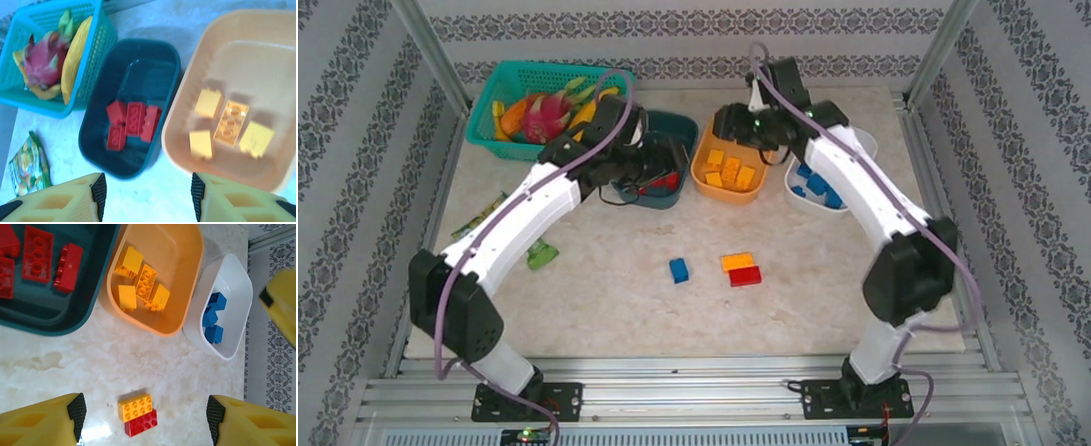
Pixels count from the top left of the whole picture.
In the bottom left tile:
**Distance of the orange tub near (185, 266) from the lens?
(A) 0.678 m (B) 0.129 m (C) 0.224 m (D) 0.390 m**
(D) 0.390 m

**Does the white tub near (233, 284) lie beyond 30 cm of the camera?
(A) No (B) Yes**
(B) Yes

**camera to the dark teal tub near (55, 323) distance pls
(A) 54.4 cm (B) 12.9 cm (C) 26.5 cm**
(C) 26.5 cm

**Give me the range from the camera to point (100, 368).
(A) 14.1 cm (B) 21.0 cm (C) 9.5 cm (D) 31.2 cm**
(D) 31.2 cm

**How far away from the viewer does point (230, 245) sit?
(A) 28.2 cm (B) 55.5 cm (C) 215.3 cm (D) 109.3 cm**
(B) 55.5 cm

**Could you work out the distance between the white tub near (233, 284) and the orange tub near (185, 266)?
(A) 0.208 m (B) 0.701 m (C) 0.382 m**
(A) 0.208 m

